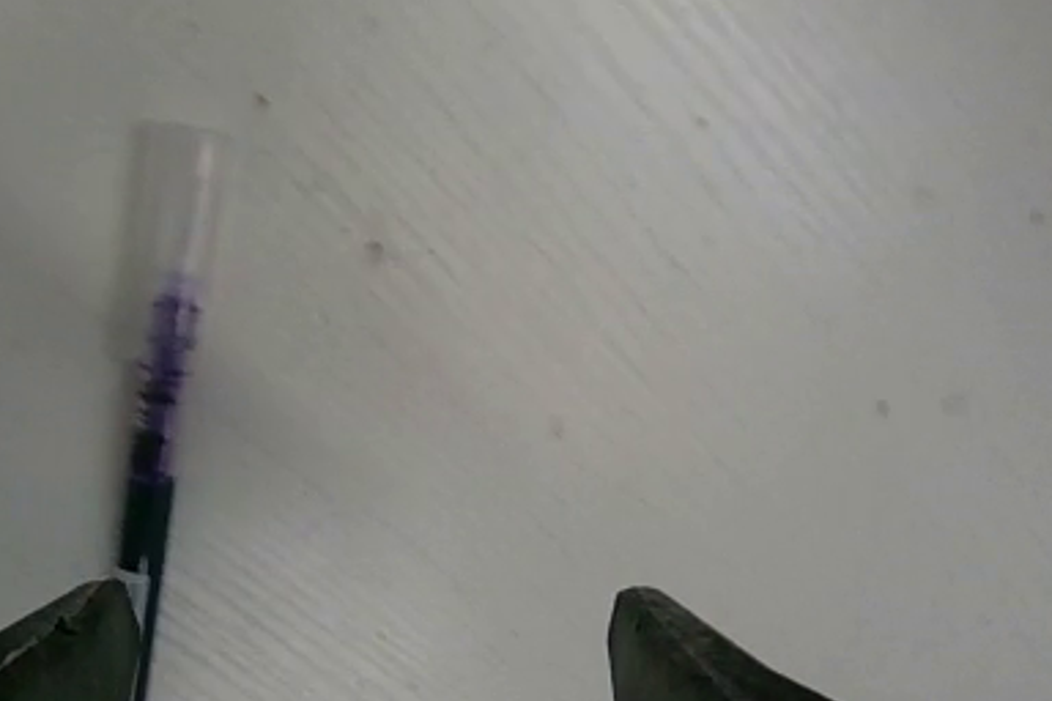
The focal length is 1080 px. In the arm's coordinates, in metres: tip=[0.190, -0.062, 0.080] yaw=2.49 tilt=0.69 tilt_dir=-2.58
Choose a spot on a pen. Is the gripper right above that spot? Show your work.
Pen: at (157, 381)
Where the gripper would land: (287, 491)
Offset right in the picture: about -0.023 m
Offset up in the picture: about 0.022 m
Picture right, in the arm's axes = (cos(yaw), sin(yaw)) = (cos(2.49), sin(2.49)) = (-0.795, 0.606)
Picture up, in the arm's axes = (-sin(yaw), cos(yaw)) = (-0.606, -0.795)
Move = offset right * picture right + offset up * picture up = -0.023 * (-0.795, 0.606) + 0.022 * (-0.606, -0.795) = (0.005, -0.031) m
Target = tip + move = (0.190, -0.062) + (0.005, -0.031) = (0.195, -0.093) m
Distance to move = sqrt(0.005^2 + (-0.031)^2) = 0.031 m
Lined up (within 0.02 m)? 0.031 >= 0.02, so no
